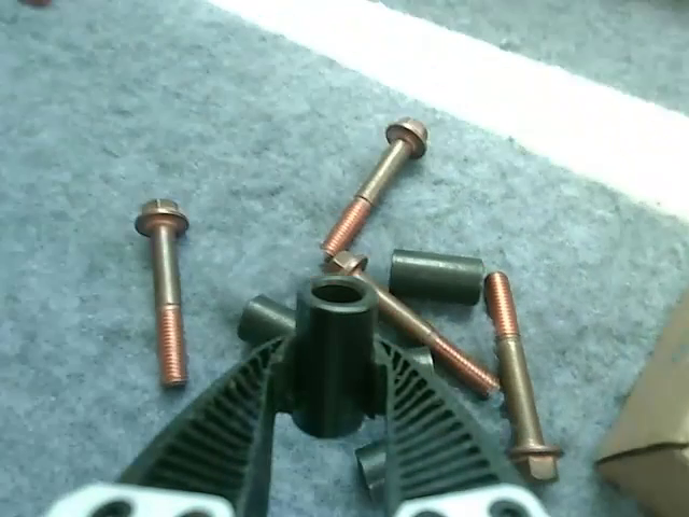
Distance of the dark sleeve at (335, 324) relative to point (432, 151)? 14.2cm
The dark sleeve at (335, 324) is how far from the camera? 10.9cm
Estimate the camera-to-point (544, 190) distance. 21.7cm
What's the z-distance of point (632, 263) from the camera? 19.9cm
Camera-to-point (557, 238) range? 20.5cm
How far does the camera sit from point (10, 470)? 16.3cm
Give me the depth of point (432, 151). 22.8cm
